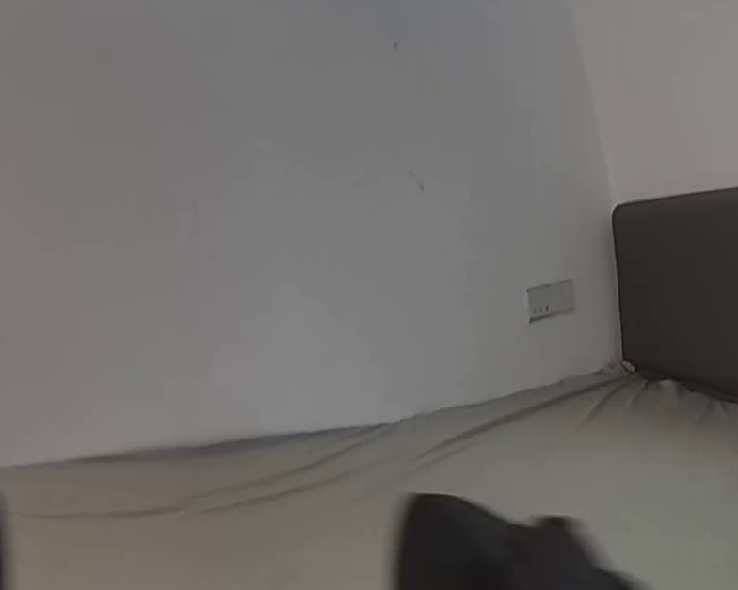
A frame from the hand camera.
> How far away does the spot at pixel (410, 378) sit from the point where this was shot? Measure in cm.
~152.5 centimetres
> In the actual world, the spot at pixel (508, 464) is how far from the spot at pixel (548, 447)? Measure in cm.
~12.8 centimetres
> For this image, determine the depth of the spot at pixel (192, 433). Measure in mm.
~1369 millimetres
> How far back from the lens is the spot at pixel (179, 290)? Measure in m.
~1.332 metres
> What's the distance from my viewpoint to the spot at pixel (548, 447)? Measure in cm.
~120.5 centimetres
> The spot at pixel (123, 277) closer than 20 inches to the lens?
No
